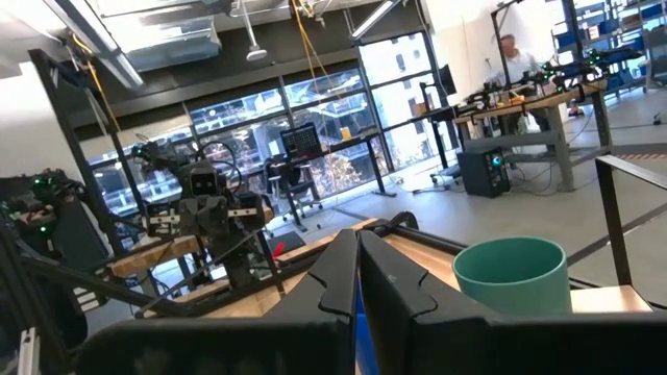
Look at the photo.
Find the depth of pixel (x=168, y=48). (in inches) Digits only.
156.9
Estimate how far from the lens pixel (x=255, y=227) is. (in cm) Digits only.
58.4
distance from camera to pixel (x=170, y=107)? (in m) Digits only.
4.520
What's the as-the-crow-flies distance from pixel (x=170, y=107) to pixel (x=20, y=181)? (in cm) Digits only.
310.6
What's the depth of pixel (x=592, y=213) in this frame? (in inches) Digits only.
97.9
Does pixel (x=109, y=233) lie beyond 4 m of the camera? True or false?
false
